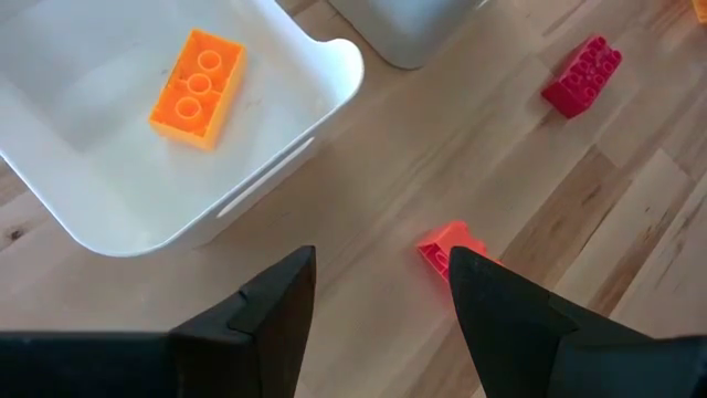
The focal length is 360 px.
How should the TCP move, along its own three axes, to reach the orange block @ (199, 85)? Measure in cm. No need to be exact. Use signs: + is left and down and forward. 10, -5, 12
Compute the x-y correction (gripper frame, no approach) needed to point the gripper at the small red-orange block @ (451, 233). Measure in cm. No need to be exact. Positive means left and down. -5, 3
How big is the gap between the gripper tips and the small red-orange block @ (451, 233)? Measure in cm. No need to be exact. 11
